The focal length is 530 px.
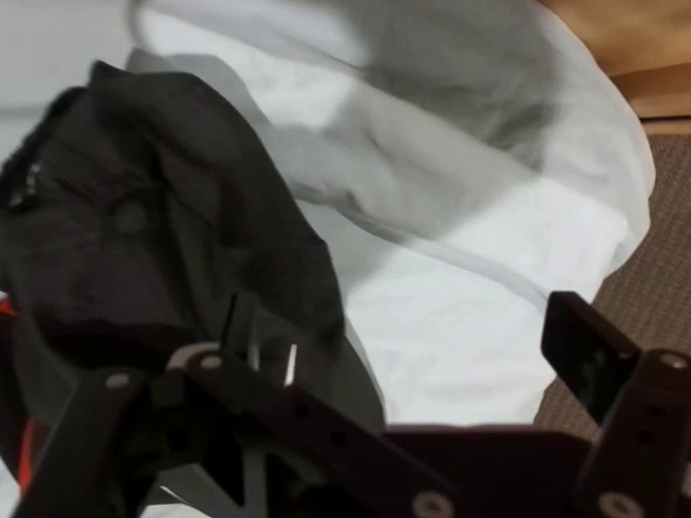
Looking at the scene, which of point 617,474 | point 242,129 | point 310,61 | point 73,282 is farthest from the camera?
point 310,61

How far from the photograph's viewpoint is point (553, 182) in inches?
13.21

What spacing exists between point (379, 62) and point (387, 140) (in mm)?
43

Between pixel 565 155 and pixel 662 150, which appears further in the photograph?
pixel 662 150

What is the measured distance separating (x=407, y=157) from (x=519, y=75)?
79 mm

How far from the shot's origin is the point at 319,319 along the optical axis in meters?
0.255

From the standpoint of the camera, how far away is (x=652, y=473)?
7.8cm

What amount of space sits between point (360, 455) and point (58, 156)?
0.617 ft

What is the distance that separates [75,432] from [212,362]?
0.102 feet

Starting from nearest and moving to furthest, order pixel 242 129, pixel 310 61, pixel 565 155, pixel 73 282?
pixel 73 282 < pixel 242 129 < pixel 310 61 < pixel 565 155

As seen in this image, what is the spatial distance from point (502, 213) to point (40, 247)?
25.4 cm

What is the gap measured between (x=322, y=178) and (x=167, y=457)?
8.47 inches

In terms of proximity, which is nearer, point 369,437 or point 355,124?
point 369,437

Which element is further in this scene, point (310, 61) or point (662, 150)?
point (662, 150)

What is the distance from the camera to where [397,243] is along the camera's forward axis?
328 millimetres

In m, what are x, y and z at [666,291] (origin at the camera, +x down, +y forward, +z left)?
(0.082, 1.409, -0.811)

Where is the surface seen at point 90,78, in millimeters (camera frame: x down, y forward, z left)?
(-96, 272, 135)

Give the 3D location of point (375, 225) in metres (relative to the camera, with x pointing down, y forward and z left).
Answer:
(-0.020, 0.321, -0.018)

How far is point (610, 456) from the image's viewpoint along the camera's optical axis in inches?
3.19

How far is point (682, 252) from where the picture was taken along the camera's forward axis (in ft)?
4.566

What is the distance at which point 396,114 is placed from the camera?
0.305 m

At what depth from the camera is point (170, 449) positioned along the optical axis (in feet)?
0.368

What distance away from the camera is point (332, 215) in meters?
0.316
